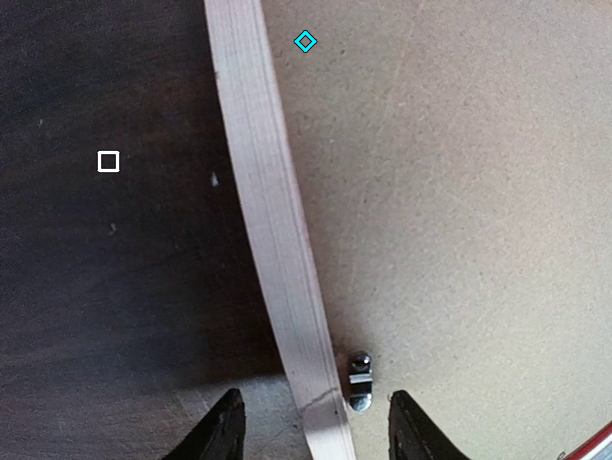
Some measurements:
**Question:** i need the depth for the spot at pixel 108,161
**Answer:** ~8.8 centimetres

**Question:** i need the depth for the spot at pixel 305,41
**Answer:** ~7.9 centimetres

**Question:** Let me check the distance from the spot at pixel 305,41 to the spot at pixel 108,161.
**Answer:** ~7.1 centimetres

